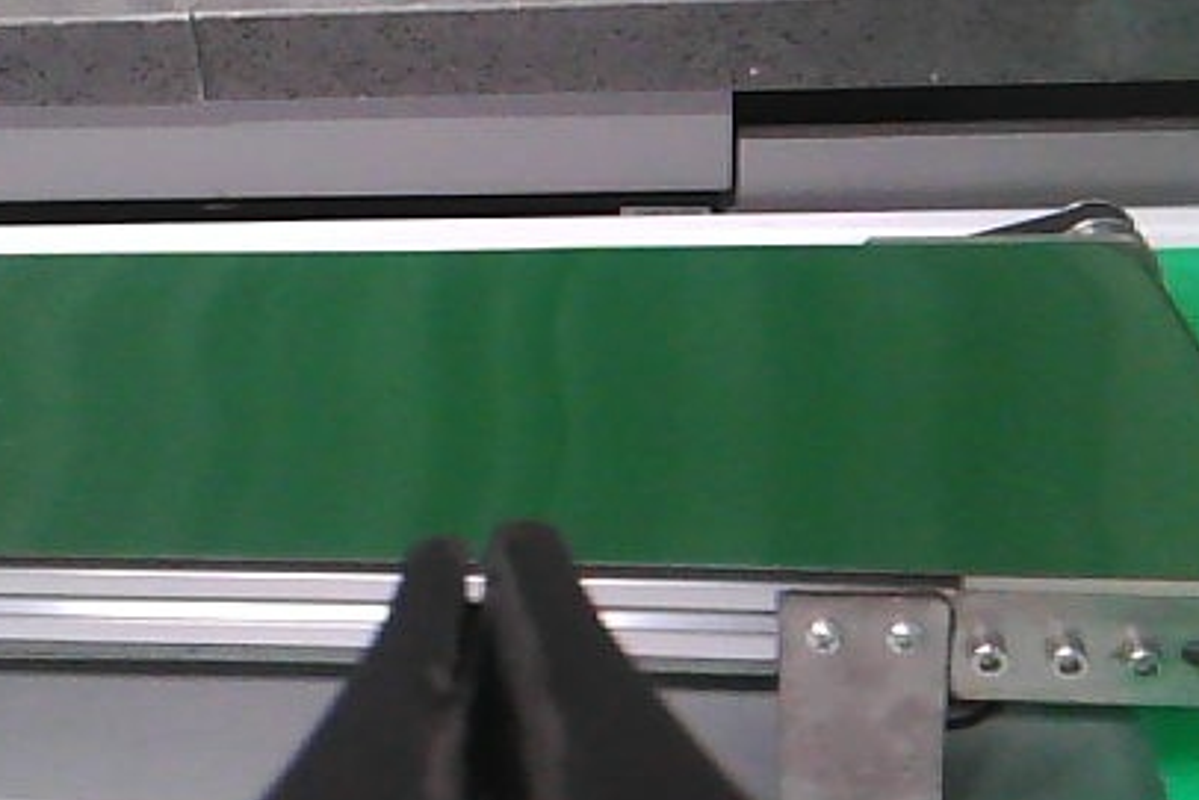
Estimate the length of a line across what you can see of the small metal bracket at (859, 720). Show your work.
Physical size: about 3.3 cm
Edges: (781, 720), (943, 720)
Size in the image = 943 - 781 = 162 px
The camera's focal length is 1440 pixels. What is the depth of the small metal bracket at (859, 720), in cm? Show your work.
Depth = focal length * physical size / size in the image = 1440 * 3.3 / 162 = 29.3 cm
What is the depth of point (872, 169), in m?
0.59
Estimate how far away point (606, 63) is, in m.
0.58
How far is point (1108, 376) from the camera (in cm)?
35.1
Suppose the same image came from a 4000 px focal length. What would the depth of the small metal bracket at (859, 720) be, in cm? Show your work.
Depth = focal length * physical size / size in the image = 4000 * 3.3 / 162 = 81.5 cm
